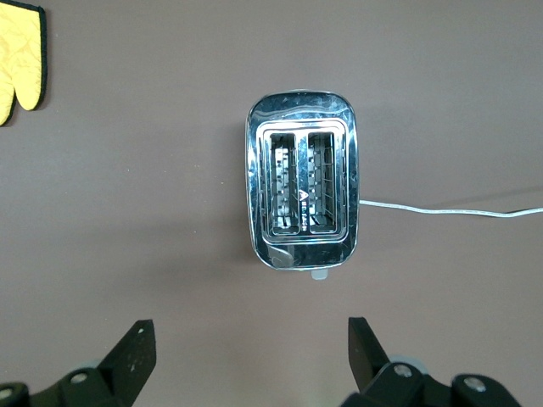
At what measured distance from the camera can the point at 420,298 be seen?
2.163ft

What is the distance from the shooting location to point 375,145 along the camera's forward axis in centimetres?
62.3

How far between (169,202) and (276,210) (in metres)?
0.26

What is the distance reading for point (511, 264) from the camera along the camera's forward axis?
65.0 cm

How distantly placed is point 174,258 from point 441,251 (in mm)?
530

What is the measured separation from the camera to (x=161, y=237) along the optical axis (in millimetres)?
644

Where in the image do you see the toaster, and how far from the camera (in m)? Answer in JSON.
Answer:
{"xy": [302, 191], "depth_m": 0.452}

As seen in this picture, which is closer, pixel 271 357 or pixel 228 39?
pixel 228 39

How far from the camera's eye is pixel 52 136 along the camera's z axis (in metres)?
0.62

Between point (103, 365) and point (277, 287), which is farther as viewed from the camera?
point (277, 287)

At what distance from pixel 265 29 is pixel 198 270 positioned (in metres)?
0.48

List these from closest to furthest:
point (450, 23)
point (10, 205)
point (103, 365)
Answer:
point (103, 365) < point (450, 23) < point (10, 205)

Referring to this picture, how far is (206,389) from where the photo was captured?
2.244 feet

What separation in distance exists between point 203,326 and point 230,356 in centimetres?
8.6

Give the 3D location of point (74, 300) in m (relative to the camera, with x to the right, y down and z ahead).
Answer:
(-0.403, 0.194, 0.658)

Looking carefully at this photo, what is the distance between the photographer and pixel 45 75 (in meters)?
0.61

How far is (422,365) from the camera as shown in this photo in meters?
0.67

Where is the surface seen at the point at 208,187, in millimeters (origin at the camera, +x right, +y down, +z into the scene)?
(-126, -33, 632)
